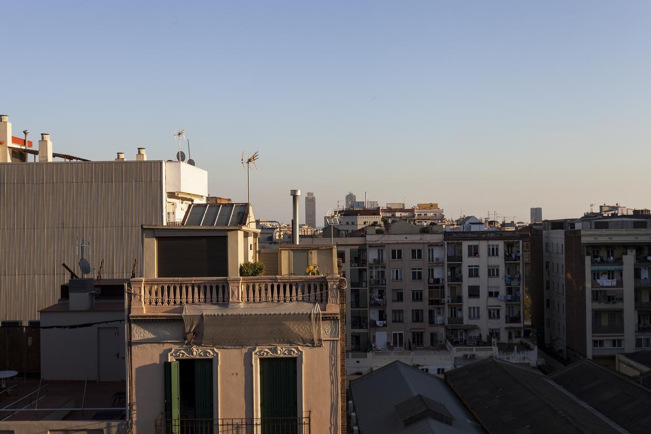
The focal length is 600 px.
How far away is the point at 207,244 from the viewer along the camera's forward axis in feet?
49.7

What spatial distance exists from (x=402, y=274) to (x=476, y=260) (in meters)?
6.91

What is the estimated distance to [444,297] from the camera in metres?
54.4

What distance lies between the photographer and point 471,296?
54469mm

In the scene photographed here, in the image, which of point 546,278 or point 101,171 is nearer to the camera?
point 101,171

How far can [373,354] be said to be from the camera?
5038cm

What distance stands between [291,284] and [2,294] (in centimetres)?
3287

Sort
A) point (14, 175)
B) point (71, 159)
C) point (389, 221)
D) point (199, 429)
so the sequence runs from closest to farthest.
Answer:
point (199, 429), point (14, 175), point (71, 159), point (389, 221)

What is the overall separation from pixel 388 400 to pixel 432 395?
2231 millimetres

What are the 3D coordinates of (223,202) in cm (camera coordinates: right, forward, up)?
(-413, 2414, 60)

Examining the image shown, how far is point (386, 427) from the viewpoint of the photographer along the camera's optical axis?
25281mm

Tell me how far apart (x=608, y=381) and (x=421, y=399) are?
37.2ft

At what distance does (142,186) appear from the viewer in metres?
39.7

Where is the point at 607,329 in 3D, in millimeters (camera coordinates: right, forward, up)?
(23620, 49875, -9456)

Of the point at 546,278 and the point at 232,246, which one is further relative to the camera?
the point at 546,278

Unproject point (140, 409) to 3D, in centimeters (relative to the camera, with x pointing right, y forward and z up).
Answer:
(-409, 1315, -426)

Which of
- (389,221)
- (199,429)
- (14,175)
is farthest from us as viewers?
(389,221)

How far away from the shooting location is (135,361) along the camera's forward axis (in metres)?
13.2

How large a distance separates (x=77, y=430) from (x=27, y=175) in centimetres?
3073

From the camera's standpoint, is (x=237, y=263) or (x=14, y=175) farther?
(x=14, y=175)

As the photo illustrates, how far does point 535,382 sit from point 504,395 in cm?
334

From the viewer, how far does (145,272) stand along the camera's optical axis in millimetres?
14578

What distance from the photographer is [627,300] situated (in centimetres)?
5000
